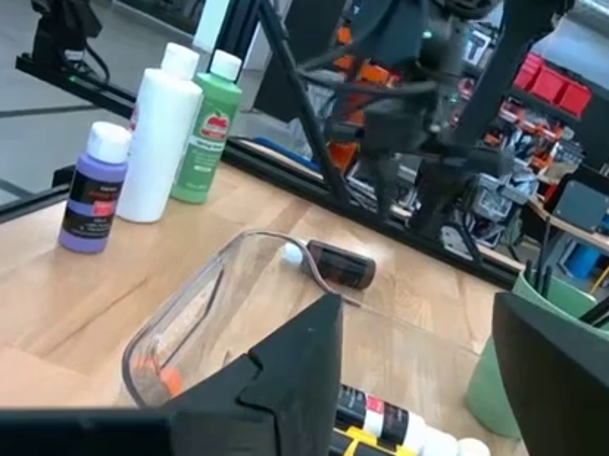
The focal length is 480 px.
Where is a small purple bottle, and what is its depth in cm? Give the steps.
Position in the image: (97, 175)
Endpoints: (78, 252), (113, 124)
Size in pixels = √((113 - 78)² + (252 - 124)²) = 133 px
Actual size ≈ 10.3 cm
Distance from the camera = focal length · actual size / size in pixels = 480 · 10.3 / 133 = 37.2 cm
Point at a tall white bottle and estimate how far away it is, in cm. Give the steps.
Position in the image: (169, 94)
Endpoints: (128, 219), (185, 49)
Size in pixels = √((185 - 128)² + (219 - 49)²) = 179 px
Actual size ≈ 16.1 cm
Distance from the camera = focal length · actual size / size in pixels = 480 · 16.1 / 179 = 43.2 cm
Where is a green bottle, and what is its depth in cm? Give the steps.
Position in the image: (218, 87)
Endpoints: (194, 202), (225, 52)
Size in pixels = √((225 - 194)² + (202 - 52)²) = 153 px
Actual size ≈ 16.1 cm
Distance from the camera = focal length · actual size / size in pixels = 480 · 16.1 / 153 = 50.5 cm
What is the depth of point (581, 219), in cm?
207.8
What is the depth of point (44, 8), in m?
0.622
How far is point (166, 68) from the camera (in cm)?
40.2
